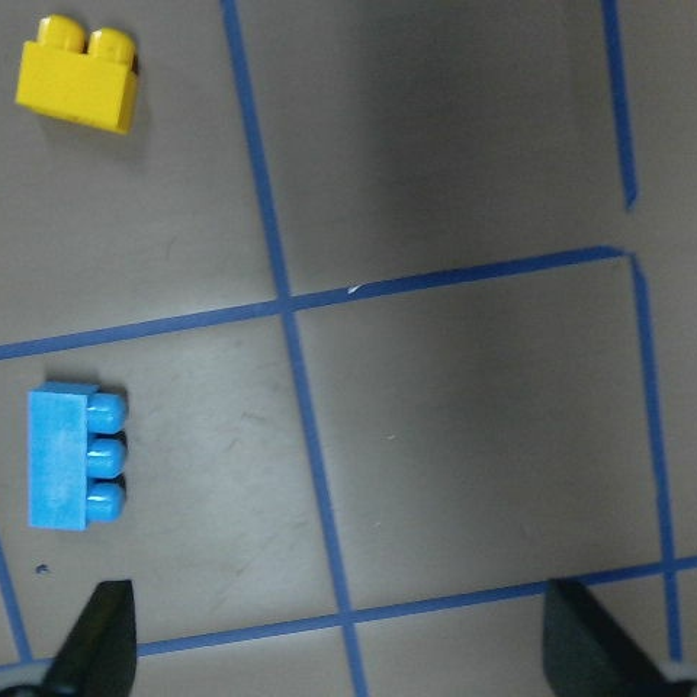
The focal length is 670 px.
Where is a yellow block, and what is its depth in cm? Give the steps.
Position in the image: (66, 83)
Endpoints: (22, 58), (136, 86)
Apparent size = √((136 − 22)² + (86 − 58)²) = 117 px
Actual size ≈ 6.8 cm
Depth = focal length × actual size / apparent size = 670 × 6.8 / 117 = 38.9 cm
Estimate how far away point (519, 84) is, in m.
0.437
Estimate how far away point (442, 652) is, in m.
0.502
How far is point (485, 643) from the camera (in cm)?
50.1
